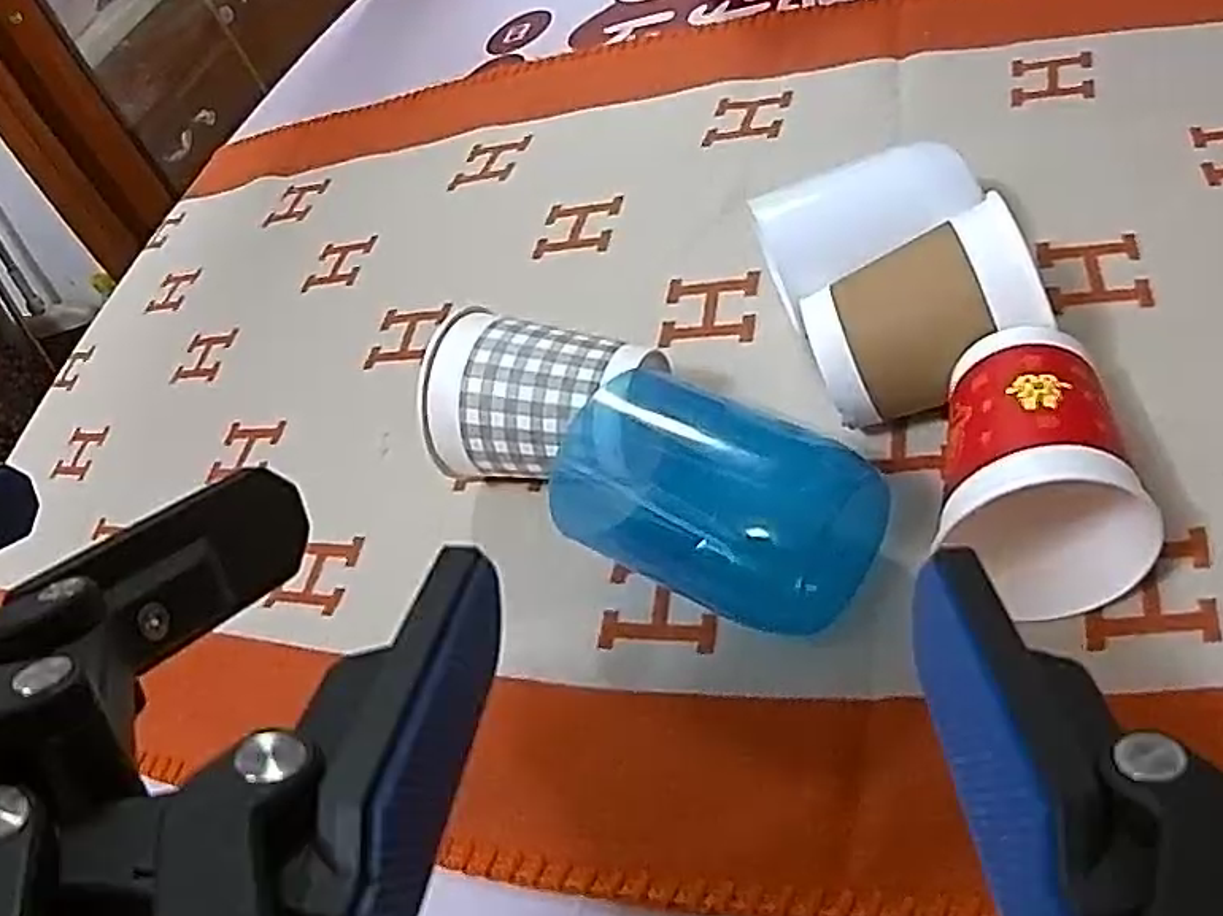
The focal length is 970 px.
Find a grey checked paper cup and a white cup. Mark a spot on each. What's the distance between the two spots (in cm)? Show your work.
Grey checked paper cup: pixel (521, 399), depth ~ 35.9 cm
White cup: pixel (863, 208), depth ~ 37.9 cm
Gap in the image plane ~ 15.0 cm
Depth gap = 37.9 - 35.9 = 2.0 cm
Distance = sqrt(gap in the image plane**2 + depth gap**2) = sqrt(15.0**2 + 2.0**2) = 15.1 cm
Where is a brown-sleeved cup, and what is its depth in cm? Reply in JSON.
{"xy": [918, 319], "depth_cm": 33.0}
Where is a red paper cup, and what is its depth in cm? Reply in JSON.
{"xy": [1037, 478], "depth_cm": 25.2}
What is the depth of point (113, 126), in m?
1.233
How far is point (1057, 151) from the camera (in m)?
0.443
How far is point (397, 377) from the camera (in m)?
0.483
